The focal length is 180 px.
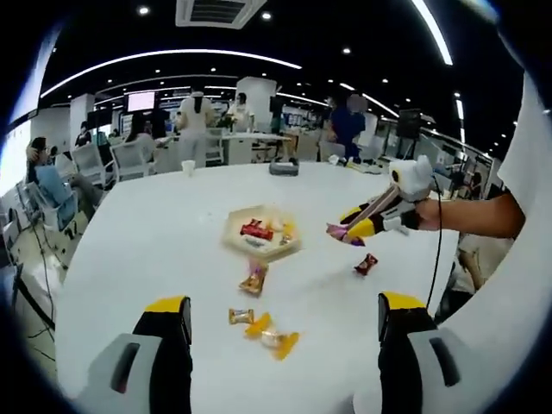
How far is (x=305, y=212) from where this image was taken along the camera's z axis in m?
0.625

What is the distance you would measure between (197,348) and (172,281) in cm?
15.2

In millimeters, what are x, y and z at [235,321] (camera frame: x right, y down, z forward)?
(-74, 178, 254)

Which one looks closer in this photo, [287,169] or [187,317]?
[187,317]

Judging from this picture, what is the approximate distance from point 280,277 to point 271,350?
16.1 centimetres

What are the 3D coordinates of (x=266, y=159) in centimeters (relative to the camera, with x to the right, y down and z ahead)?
(-29.5, -110.1, 370.0)

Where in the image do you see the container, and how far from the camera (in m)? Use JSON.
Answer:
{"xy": [235, 244], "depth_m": 0.432}

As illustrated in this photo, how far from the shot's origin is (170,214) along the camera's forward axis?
51.5 centimetres

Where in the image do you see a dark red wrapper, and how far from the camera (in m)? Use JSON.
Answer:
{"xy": [366, 264], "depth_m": 0.393}

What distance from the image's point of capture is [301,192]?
0.779 metres

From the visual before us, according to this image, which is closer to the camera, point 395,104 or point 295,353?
point 295,353

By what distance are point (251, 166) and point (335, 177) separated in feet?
1.686

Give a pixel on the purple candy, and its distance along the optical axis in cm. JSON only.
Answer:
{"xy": [340, 231], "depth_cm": 30.7}

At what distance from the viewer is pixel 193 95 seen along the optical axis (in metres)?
1.614

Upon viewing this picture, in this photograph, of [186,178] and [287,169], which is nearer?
[186,178]

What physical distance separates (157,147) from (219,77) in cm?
411.2

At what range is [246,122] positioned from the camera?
3.615 m

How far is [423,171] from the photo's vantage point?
0.757ft

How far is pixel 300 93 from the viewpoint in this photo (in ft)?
16.553

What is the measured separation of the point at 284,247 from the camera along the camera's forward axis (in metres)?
0.415
